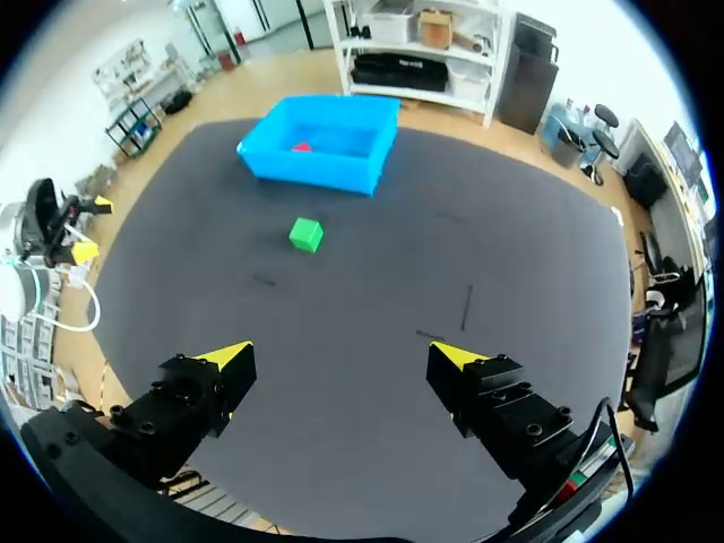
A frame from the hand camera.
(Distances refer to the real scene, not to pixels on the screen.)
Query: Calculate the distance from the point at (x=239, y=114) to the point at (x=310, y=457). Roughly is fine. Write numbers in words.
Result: Two thousand four hundred ninety-nine millimetres.
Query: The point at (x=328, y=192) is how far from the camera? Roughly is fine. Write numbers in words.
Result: Three hundred forty-eight millimetres.
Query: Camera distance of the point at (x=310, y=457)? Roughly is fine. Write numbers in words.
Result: Two hundred nine millimetres.
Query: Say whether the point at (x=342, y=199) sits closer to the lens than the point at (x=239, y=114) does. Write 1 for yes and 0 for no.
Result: 1
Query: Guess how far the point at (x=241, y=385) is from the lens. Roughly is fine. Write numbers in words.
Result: Eighty-two millimetres.
